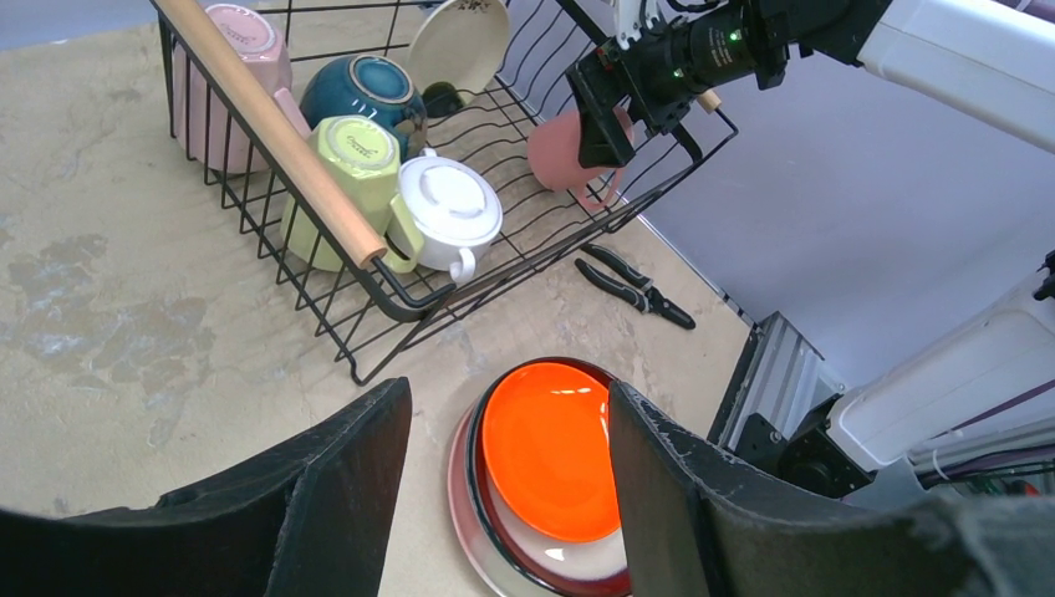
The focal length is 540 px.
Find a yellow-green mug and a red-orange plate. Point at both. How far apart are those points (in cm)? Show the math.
Yellow-green mug: at (357, 148), depth ≈ 38.4 cm
Red-orange plate: at (548, 457), depth ≈ 44.8 cm
Difference across the image ≈ 27.6 cm
Depth difference = 44.8 - 38.4 = 6.4 cm
Total distance = sqrt(difference across the image^2 + depth difference^2) = sqrt(27.6^2 + 6.4^2) = 28.3 cm
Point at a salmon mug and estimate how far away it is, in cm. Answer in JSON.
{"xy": [559, 171], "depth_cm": 60.0}
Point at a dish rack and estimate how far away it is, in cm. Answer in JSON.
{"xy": [555, 25], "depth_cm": 70.5}
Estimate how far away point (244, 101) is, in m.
0.285
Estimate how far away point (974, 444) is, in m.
0.700
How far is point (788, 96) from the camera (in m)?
0.627
